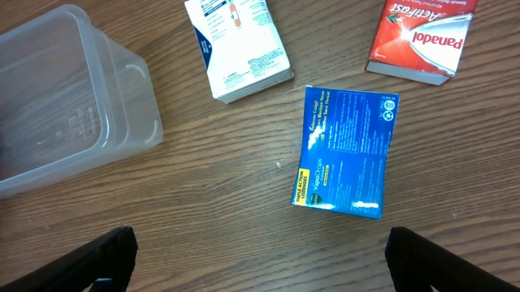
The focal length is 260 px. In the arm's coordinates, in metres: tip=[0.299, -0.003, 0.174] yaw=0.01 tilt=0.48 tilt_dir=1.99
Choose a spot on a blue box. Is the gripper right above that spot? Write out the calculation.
Blue box: at (349, 117)
Spot straight below the gripper: (292, 184)
Error right in the picture ≈ 0.051 m
Error up in the picture ≈ 0.061 m
Picture right, in the arm's axes = (cos(yaw), sin(yaw)) = (cos(0.01), sin(0.01)) = (1.000, 0.010)
Picture up, in the arm's axes = (-sin(yaw), cos(yaw)) = (-0.010, 1.000)
Move = error right * picture right + error up * picture up = 0.051 * (1.000, 0.010) + 0.061 * (-0.010, 1.000) = (0.050, 0.062) m
Target = tip + move = (0.299, -0.003) + (0.050, 0.062) = (0.349, 0.059) m
Distance to move = sqrt(0.050^2 + 0.062^2) = 0.080 m
Lined up (within 0.02 m)? 0.080 >= 0.02, so no
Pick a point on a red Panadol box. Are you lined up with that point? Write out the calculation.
Red Panadol box: at (419, 40)
Spot straight below the gripper: (292, 184)
Error right in the picture ≈ 0.108 m
Error up in the picture ≈ 0.127 m
Picture right, in the arm's axes = (cos(yaw), sin(yaw)) = (cos(0.01), sin(0.01)) = (1.000, 0.010)
Picture up, in the arm's axes = (-sin(yaw), cos(yaw)) = (-0.010, 1.000)
Move = error right * picture right + error up * picture up = 0.108 * (1.000, 0.010) + 0.127 * (-0.010, 1.000) = (0.107, 0.128) m
Target = tip + move = (0.299, -0.003) + (0.107, 0.128) = (0.406, 0.125) m
Distance to move = sqrt(0.107^2 + 0.128^2) = 0.167 m
Lined up (within 0.02 m)? 0.167 >= 0.02, so no
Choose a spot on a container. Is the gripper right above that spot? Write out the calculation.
Container: at (80, 118)
Spot straight below the gripper: (292, 184)
Error right in the picture ≈ -0.275 m
Error up in the picture ≈ 0.073 m
Picture right, in the arm's axes = (cos(yaw), sin(yaw)) = (cos(0.01), sin(0.01)) = (1.000, 0.010)
Picture up, in the arm's axes = (-sin(yaw), cos(yaw)) = (-0.010, 1.000)
Move = error right * picture right + error up * picture up = -0.275 * (1.000, 0.010) + 0.073 * (-0.010, 1.000) = (-0.276, 0.070) m
Target = tip + move = (0.299, -0.003) + (-0.276, 0.070) = (0.023, 0.067) m
Distance to move = sqrt((-0.276)^2 + 0.070^2) = 0.285 m
Lined up (within 0.02 m)? 0.285 >= 0.02, so no
